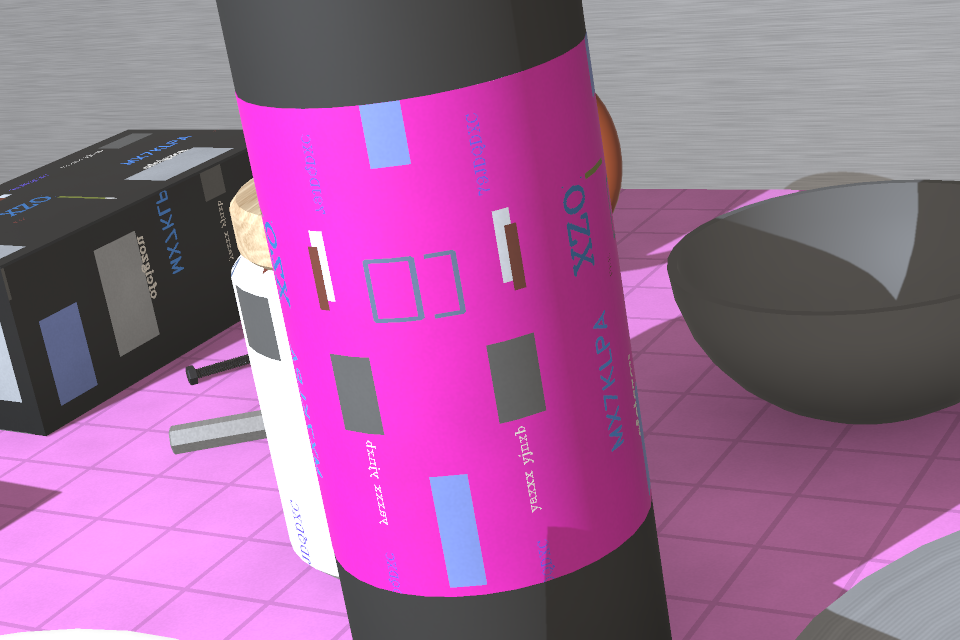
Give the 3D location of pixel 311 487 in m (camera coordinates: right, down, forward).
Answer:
(-0.044, 0.044, 0.463)

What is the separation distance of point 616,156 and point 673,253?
100 mm

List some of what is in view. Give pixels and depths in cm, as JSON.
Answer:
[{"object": "bolt", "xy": [214, 368], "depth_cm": 64.0}]

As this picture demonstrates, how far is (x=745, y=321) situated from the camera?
48.9 cm

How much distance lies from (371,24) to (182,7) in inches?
29.43

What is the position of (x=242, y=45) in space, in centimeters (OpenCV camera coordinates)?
(-4.8, -5.5, 35.4)

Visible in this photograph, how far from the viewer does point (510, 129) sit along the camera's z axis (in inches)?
13.70

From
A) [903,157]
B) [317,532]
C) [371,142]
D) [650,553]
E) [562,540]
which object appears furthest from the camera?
[903,157]

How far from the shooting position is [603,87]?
0.933m

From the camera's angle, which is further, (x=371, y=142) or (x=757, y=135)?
(x=757, y=135)

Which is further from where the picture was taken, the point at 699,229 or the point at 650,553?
the point at 699,229

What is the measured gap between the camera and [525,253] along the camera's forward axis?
1.170 feet

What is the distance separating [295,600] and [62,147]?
737 mm

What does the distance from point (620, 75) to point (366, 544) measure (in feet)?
1.890

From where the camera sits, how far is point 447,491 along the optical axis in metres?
0.370

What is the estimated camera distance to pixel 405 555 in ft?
1.247

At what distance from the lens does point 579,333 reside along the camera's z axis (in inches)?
14.54

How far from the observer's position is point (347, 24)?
0.336 m
